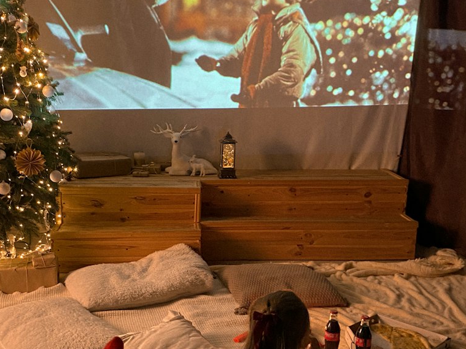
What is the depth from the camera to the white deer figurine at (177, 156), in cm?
385.2
